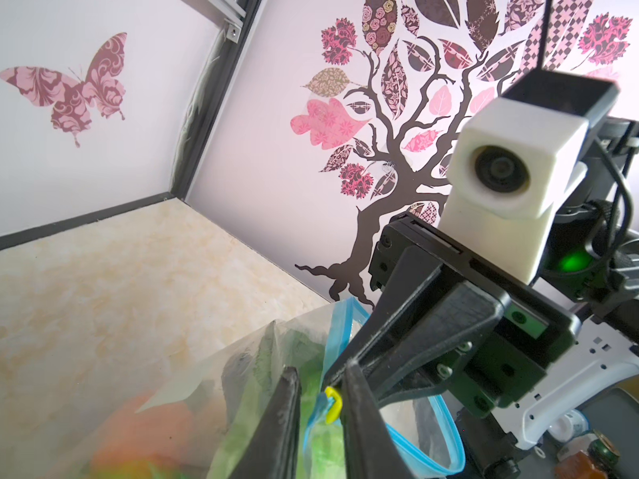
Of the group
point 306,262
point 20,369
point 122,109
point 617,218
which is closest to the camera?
point 617,218

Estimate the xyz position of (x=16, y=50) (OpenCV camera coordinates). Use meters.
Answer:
(-0.365, -0.213, 0.312)

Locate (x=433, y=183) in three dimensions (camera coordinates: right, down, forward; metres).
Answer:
(0.267, -0.125, 0.622)

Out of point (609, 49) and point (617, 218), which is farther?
point (609, 49)

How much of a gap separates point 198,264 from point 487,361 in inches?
20.46

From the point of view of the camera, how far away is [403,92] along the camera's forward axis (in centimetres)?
57.5

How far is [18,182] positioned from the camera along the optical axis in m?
0.388

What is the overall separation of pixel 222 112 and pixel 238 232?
0.978ft

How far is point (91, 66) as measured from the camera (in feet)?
1.301

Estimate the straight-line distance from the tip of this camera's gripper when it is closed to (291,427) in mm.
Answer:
28

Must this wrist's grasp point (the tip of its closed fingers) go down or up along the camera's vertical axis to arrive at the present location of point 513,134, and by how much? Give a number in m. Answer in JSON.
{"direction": "up", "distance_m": 0.079}

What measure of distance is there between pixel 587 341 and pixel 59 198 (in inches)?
32.77

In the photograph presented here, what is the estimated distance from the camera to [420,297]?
13.4 centimetres

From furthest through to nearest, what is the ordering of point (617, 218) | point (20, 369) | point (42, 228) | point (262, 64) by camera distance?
point (262, 64) → point (42, 228) → point (20, 369) → point (617, 218)

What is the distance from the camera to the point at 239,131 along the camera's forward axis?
0.669 m

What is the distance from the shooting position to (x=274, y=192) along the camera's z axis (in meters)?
0.703

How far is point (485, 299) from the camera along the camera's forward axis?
121 millimetres

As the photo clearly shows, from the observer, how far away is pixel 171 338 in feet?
1.311

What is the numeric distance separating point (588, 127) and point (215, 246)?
62.4 centimetres

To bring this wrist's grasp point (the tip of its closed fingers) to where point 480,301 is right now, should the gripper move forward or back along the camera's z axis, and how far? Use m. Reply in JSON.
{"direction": "forward", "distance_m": 0.024}

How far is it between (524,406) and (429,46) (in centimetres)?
61.7

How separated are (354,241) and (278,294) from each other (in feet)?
0.770

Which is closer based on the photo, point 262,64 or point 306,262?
point 262,64

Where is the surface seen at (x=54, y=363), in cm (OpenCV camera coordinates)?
(-29.6, 12.9, 30.5)

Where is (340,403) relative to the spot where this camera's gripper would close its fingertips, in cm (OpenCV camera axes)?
(0.9, 1.4, 1.4)

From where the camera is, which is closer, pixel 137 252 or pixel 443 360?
pixel 443 360

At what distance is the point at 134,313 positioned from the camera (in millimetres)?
396
